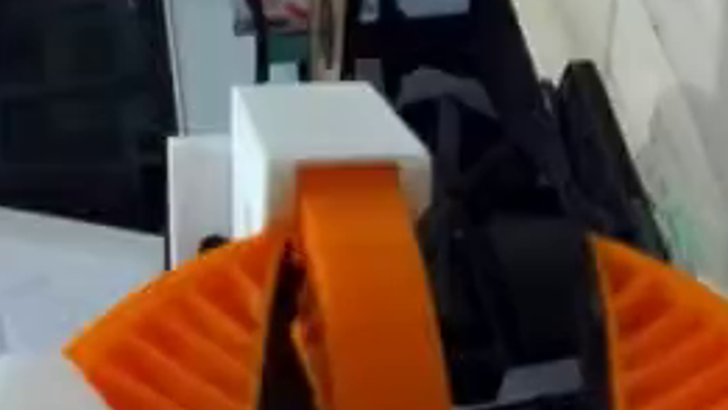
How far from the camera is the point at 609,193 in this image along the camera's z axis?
0.434 metres

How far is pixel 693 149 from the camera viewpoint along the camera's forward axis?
1.243 feet

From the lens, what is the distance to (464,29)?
1.351m

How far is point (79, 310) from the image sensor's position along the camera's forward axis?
0.290m

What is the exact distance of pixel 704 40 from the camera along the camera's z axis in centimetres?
35.9

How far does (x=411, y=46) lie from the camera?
134.5cm

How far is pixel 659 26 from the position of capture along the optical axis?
39.3cm

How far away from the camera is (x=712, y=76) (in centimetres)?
35.6

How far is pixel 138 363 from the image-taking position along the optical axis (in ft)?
0.477
